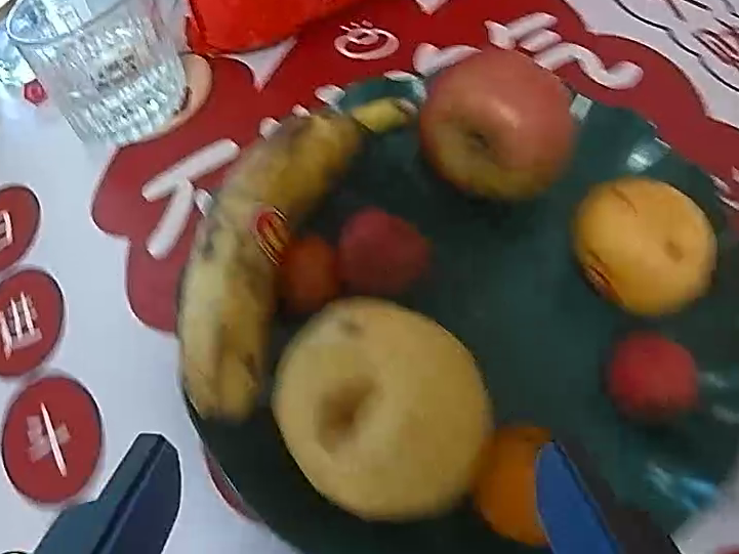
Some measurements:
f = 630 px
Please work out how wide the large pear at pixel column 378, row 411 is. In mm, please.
I'd estimate 73 mm.

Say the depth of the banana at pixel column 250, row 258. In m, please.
It's roughly 0.231 m from the lens.

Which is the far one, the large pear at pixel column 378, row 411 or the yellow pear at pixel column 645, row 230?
That would be the yellow pear.

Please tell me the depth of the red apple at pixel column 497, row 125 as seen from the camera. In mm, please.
The depth is 239 mm.

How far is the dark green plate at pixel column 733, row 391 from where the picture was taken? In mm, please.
It's 209 mm away.

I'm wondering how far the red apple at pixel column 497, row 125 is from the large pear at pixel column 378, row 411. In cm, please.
~12.5 cm

